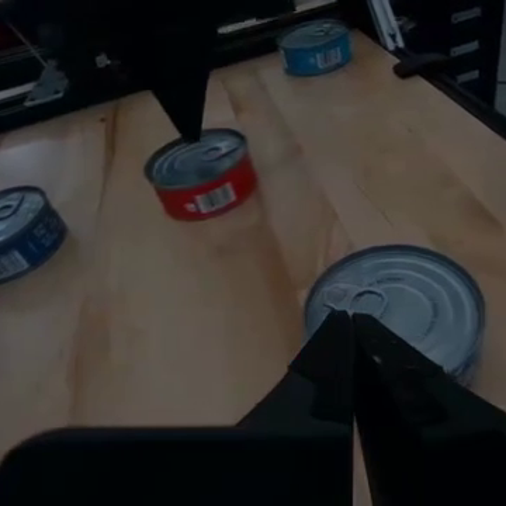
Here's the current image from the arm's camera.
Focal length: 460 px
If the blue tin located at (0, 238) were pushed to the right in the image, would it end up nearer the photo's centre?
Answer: Yes
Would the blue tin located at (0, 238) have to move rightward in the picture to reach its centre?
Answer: Yes
